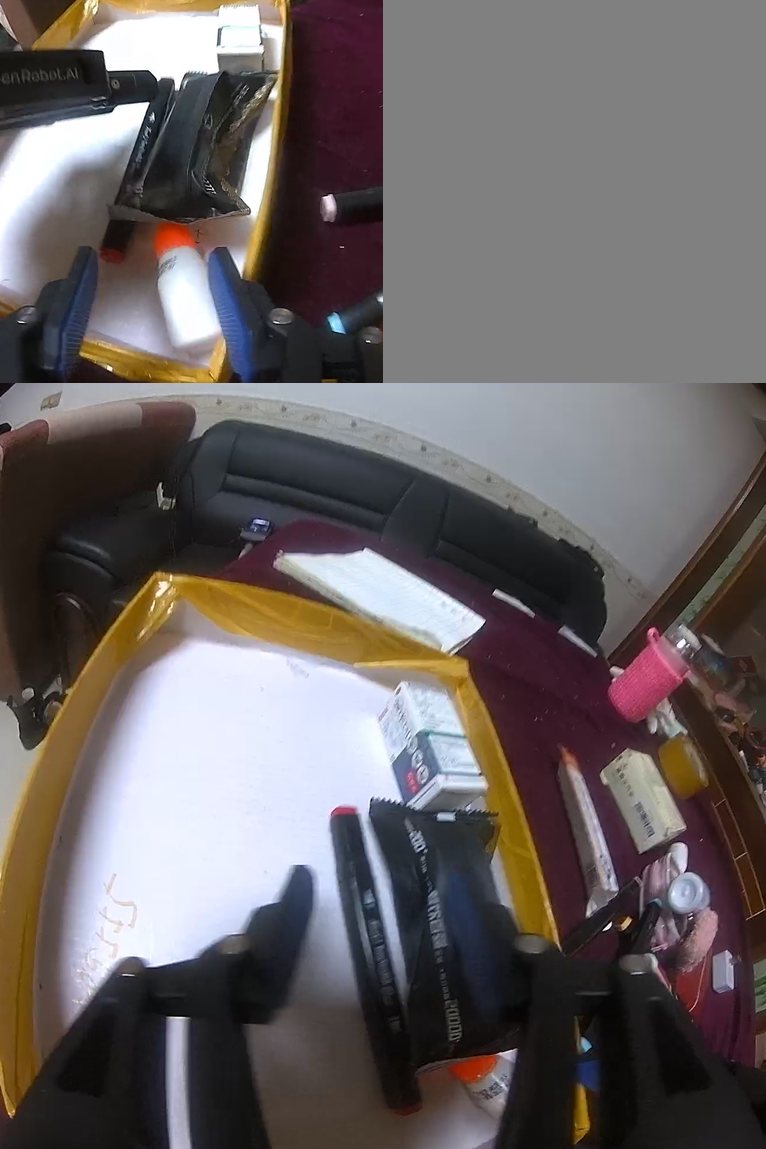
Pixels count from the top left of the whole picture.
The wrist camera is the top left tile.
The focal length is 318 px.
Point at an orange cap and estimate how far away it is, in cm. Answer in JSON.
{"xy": [174, 237], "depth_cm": 15.0}
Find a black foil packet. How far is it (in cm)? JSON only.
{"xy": [208, 146], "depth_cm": 16.0}
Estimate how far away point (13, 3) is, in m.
1.03
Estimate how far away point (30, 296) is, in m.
0.17
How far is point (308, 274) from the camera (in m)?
0.14
